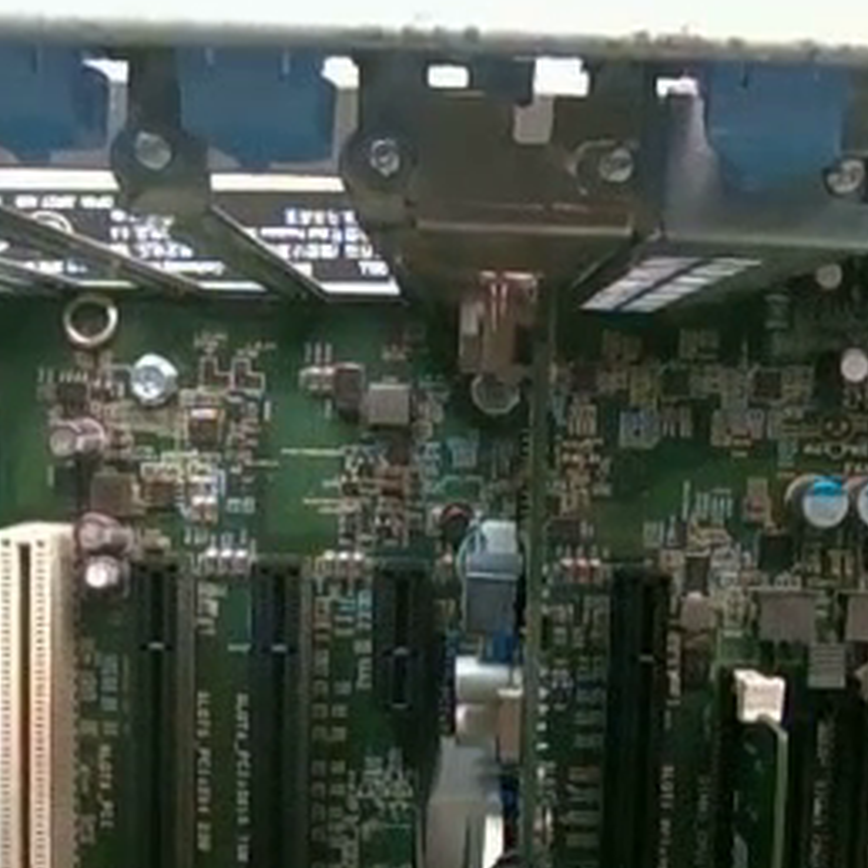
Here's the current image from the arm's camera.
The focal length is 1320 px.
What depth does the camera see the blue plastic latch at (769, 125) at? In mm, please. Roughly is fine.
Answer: 106 mm.
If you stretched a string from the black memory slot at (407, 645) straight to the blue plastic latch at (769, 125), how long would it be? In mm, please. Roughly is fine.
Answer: 135 mm.
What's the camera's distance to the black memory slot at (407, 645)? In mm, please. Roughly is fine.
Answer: 225 mm.
